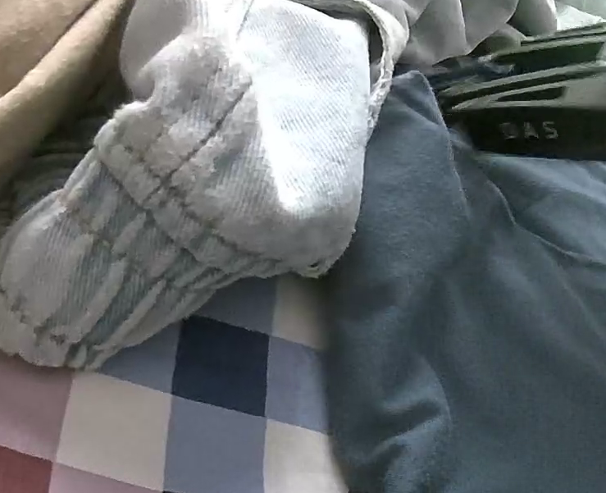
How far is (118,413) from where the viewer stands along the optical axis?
10.1 cm

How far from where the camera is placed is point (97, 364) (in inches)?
4.11

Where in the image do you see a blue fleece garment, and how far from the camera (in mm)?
[564,346], 141 mm

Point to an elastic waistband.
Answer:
[102,257]

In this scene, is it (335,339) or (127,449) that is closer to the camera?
(127,449)

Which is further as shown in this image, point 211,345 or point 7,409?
point 211,345

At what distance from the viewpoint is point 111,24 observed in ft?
0.333

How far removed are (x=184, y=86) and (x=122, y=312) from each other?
46mm

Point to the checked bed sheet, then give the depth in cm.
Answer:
(31,469), 8.5 cm

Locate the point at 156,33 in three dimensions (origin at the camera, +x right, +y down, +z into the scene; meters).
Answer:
(-0.032, -0.047, 0.099)

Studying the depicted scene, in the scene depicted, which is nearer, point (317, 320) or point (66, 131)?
point (66, 131)

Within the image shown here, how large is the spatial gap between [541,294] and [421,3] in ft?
0.439

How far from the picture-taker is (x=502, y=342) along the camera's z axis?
0.137 m

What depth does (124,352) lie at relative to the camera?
11.0 cm

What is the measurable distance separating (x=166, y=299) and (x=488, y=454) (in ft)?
0.292

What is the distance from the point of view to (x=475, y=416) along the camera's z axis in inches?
4.81

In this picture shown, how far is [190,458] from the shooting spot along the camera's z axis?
101 millimetres

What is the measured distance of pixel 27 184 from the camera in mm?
101

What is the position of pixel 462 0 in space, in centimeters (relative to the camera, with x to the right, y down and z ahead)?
(7.9, -14.2, 24.8)

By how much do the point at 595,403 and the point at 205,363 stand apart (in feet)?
0.382
